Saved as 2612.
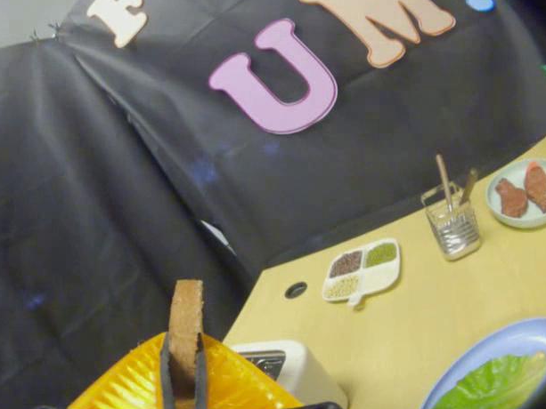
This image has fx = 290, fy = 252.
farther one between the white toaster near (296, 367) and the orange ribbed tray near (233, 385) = The white toaster.
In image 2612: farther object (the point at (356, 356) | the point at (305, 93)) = The point at (305, 93).
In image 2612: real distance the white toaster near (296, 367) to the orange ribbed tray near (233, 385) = 143 mm.
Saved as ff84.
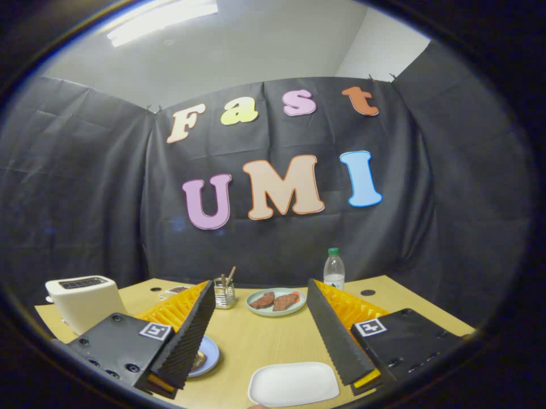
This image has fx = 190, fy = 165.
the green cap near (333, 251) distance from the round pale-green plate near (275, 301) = 282 mm.
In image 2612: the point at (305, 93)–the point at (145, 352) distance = 802 mm.
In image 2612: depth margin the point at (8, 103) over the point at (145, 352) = 487 mm.
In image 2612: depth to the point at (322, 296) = 594 mm.
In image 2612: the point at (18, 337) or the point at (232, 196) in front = The point at (18, 337).
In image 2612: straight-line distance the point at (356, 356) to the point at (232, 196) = 719 mm.
